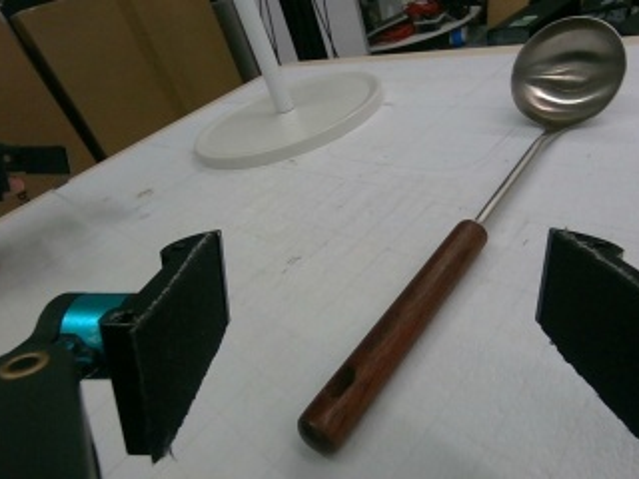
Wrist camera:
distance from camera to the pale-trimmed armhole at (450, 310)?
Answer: I can't see the pale-trimmed armhole here.
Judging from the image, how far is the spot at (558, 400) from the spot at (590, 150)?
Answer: Just about 171 millimetres.
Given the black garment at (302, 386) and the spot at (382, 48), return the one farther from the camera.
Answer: I can't find the black garment in this picture.
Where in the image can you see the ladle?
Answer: (414, 308)
